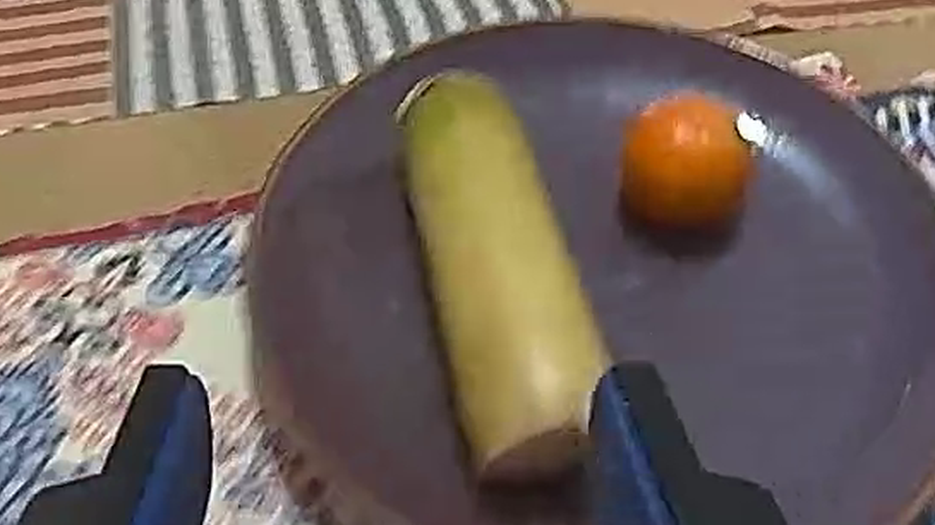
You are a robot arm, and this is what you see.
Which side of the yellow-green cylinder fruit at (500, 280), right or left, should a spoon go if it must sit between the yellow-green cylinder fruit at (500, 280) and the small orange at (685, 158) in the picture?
right
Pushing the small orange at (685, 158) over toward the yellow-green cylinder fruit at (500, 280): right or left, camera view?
left
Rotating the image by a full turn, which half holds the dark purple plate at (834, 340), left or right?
right
